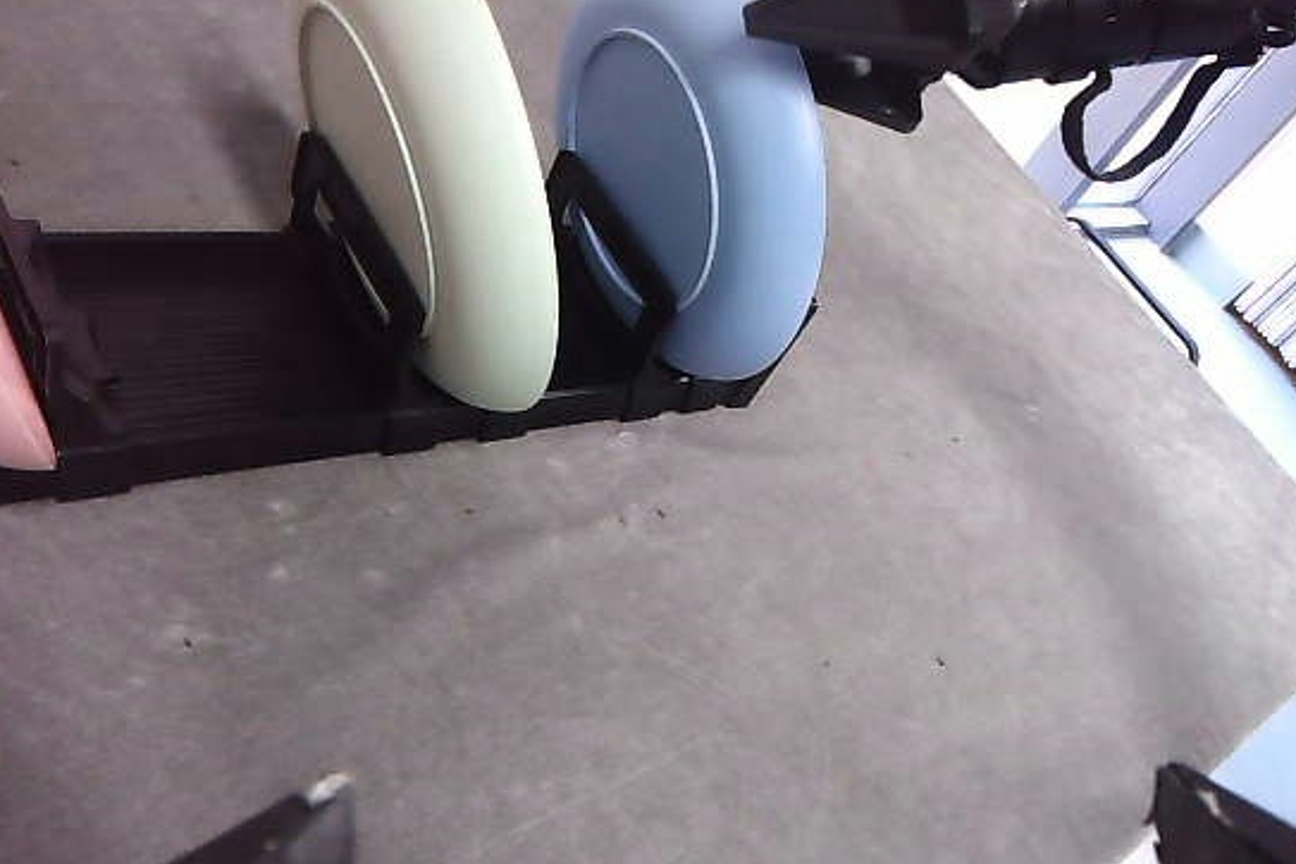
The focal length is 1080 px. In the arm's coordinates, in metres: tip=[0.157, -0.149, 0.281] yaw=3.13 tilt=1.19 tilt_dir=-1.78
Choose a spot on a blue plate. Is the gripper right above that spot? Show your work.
Blue plate: at (693, 113)
Going straight down, the gripper lands: below the image
Gap right in the image ≈ 0.014 m
Gap up in the image ≈ 0.372 m
Image right, in the arm's axes = (cos(yaw), sin(yaw)) = (cos(3.13), sin(3.13)) = (-1.000, 0.012)
Image up, in the arm's axes = (-sin(yaw), cos(yaw)) = (-0.012, -1.000)
Move = gap right * image right + gap up * image up = 0.014 * (-1.000, 0.012) + 0.372 * (-0.012, -1.000) = (-0.018, -0.372) m
Target = tip + move = (0.157, -0.149) + (-0.018, -0.372) = (0.139, -0.521) m
Length of the move = sqrt((-0.018)^2 + (-0.372)^2) = 0.372 m
Lined up (within 0.02 m)? 0.372 >= 0.02, so no
